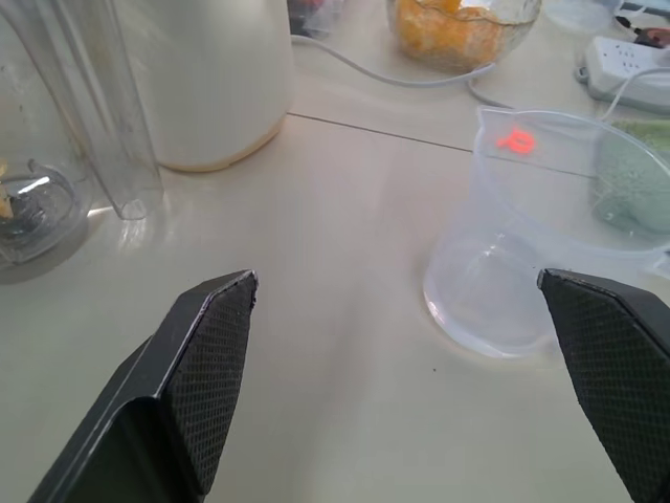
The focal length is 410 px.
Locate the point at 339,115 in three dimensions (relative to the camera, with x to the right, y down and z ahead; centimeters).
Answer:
(0.7, -11.6, 35.9)

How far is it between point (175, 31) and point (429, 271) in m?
0.206

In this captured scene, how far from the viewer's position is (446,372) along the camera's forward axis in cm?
22.8

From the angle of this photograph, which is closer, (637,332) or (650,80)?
(637,332)

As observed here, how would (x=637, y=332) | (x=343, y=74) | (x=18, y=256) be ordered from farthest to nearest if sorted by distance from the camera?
1. (x=343, y=74)
2. (x=18, y=256)
3. (x=637, y=332)

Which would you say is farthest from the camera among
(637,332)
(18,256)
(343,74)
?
(343,74)

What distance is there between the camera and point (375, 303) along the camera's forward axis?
252 millimetres

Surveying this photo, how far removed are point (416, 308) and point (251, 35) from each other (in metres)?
0.204

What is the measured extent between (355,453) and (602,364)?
0.144 metres

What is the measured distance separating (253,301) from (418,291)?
17.6cm

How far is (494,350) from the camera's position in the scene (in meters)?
0.239

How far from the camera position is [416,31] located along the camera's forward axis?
1.299 feet

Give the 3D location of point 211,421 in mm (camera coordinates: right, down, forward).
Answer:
(-20, 29, 70)

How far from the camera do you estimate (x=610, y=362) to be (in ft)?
0.239

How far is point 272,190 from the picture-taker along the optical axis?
298 millimetres

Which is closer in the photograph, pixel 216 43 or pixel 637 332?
pixel 637 332

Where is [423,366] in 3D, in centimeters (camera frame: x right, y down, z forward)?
(5.1, 6.4, 23.0)

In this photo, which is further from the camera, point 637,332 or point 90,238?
point 90,238

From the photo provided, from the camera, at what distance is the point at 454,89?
405 millimetres

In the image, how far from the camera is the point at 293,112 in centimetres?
35.3

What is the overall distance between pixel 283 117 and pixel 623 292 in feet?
0.998

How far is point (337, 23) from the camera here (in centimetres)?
44.8

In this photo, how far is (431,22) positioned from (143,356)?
43.1 cm
